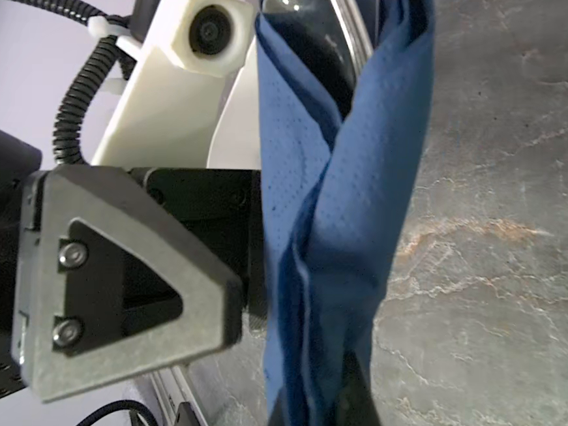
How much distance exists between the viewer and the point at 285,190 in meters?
0.103

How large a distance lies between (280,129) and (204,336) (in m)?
0.051

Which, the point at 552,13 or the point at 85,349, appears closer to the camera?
the point at 85,349

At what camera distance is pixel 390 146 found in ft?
0.279

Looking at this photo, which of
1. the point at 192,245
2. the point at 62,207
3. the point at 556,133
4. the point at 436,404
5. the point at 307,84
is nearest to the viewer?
the point at 307,84

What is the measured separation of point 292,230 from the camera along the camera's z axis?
97mm

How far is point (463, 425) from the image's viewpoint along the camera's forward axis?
0.272 meters

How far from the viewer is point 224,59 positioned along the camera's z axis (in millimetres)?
179

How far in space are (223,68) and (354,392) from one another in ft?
0.436

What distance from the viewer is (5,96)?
637 mm

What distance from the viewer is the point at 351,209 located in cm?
8.9

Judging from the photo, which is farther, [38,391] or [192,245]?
[38,391]

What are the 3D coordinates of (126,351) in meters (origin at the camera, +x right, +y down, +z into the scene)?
(-0.042, 0.034, 0.132)

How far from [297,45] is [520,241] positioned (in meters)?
0.205

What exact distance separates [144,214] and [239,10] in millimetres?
90

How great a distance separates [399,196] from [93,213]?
0.308ft

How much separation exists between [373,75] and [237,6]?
11.1 centimetres

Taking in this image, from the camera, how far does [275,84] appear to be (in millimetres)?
101

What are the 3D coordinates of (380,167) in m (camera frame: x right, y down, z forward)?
(0.019, -0.009, 0.086)

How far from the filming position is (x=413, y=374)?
30.9 cm

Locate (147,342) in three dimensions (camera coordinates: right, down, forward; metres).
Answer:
(-0.035, 0.030, 0.127)

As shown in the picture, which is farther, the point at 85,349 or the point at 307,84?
the point at 85,349

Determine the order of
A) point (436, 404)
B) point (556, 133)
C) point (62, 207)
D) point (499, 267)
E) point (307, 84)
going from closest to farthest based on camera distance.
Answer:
1. point (307, 84)
2. point (62, 207)
3. point (556, 133)
4. point (499, 267)
5. point (436, 404)
